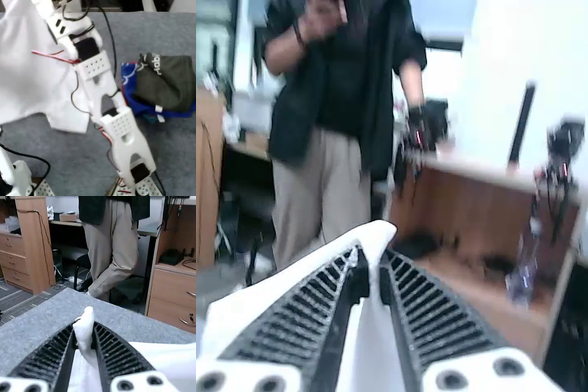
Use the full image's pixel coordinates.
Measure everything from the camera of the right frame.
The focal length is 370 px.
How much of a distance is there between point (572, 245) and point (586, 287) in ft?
0.549

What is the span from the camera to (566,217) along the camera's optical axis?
0.903 metres

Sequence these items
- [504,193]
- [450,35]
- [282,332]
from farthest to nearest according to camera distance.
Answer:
[450,35] > [504,193] > [282,332]

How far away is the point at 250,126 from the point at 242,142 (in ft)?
0.635

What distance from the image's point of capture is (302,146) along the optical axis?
0.985 metres

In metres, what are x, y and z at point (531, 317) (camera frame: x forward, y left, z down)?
(0.903, -0.338, 0.294)

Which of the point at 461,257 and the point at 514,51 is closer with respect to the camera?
the point at 461,257

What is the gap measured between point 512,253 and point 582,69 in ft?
2.575

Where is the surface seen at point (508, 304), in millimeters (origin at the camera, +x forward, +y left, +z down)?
(937, -293, 273)

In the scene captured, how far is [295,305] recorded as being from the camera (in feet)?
0.319

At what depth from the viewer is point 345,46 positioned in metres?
0.962

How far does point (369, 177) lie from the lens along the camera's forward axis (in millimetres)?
1039

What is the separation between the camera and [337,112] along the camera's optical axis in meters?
1.000

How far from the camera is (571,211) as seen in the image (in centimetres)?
89.4

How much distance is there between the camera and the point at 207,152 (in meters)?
1.588

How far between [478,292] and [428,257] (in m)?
0.193

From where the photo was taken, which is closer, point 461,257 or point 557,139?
point 557,139
